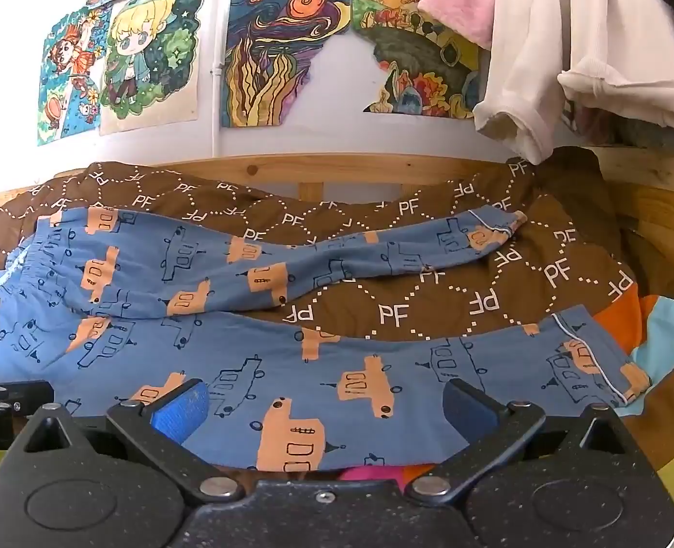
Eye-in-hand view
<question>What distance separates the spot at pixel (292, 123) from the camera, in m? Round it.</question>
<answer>Roughly 0.68 m from the viewpoint.</answer>
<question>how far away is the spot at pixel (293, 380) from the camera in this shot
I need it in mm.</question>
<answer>It's about 295 mm away.</answer>
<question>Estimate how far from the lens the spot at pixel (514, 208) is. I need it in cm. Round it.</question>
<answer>The depth is 50 cm.</answer>
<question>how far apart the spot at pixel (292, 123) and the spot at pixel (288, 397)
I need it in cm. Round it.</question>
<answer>57 cm</answer>
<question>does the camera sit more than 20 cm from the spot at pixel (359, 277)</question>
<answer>Yes.</answer>
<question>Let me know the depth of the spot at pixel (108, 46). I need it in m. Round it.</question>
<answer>The depth is 0.61 m.</answer>
